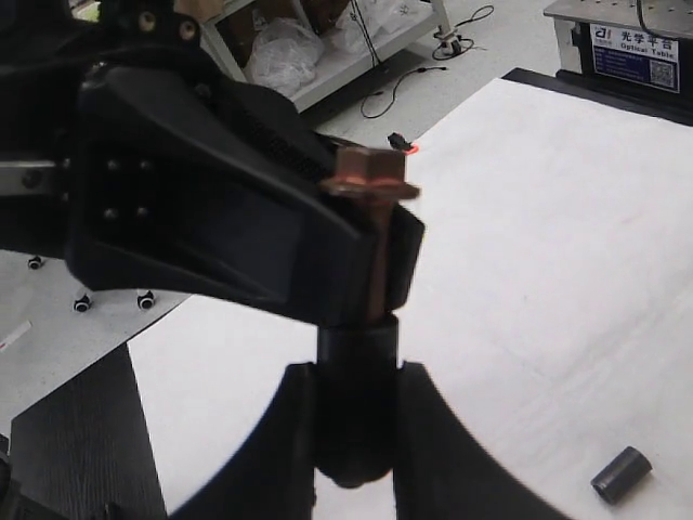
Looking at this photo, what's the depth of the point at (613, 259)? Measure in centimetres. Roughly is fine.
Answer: 46
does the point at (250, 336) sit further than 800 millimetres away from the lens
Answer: nope
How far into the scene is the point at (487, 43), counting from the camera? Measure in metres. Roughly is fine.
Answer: 2.47
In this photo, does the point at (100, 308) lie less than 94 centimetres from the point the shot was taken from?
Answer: nope
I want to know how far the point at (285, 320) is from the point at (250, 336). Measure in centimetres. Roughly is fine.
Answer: 4
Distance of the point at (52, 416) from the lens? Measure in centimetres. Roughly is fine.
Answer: 61
